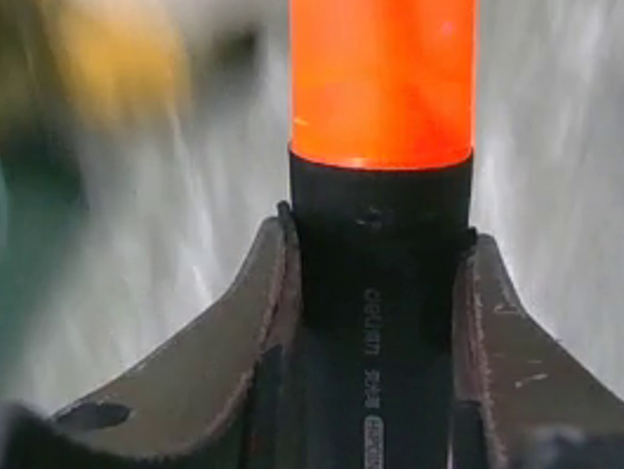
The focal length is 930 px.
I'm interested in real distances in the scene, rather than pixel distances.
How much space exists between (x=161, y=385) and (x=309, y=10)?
5.7 centimetres

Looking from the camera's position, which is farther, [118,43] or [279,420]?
[118,43]

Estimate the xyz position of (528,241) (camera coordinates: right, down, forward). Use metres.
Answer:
(0.098, 0.003, 0.409)

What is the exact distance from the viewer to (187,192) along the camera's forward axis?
0.455m

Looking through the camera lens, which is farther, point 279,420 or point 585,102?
point 585,102

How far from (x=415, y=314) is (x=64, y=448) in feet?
0.240

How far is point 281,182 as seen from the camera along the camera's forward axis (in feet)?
1.451

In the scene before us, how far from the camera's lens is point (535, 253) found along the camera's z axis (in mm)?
408

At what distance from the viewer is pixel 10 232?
397mm

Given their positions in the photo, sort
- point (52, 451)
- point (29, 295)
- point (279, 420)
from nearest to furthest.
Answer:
point (52, 451), point (279, 420), point (29, 295)

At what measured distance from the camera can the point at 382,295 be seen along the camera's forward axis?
0.113 m

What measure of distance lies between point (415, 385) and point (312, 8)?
57mm

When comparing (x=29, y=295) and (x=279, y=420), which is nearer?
(x=279, y=420)

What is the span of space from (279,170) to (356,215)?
318 millimetres

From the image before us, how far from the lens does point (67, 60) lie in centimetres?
40.9

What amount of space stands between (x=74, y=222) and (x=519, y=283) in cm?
21.1

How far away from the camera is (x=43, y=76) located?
1.313 ft

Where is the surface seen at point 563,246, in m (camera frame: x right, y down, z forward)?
(0.113, 0.005, 0.405)

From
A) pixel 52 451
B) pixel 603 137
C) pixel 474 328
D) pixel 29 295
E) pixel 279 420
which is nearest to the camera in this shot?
pixel 52 451

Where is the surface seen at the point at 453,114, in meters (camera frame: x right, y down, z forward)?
(0.019, -0.016, 0.124)

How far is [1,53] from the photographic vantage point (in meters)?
0.399

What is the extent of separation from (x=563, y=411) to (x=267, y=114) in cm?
37.8

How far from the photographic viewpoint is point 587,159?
40.3 centimetres
